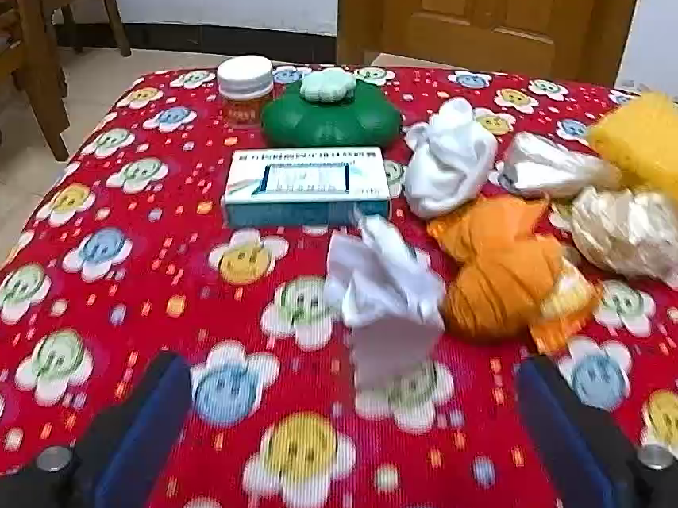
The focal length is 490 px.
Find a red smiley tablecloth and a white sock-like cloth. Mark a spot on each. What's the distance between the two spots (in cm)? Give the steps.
Red smiley tablecloth: pixel (299, 464), depth ≈ 16.6 cm
White sock-like cloth: pixel (449, 159), depth ≈ 24.8 cm
Offset in the image plane ≈ 14.1 cm
Depth offset = 24.8 - 16.6 = 8.2 cm
Distance = √(offset in the image plane² + depth offset²) = √(14.1² + 8.2²) = 16.3 cm
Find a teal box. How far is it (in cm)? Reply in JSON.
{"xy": [306, 186], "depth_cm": 26.0}
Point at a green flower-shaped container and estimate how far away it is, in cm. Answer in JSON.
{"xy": [329, 116], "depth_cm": 31.2}
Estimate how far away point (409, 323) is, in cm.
17.4
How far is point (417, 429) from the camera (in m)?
0.178
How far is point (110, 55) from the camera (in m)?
1.883
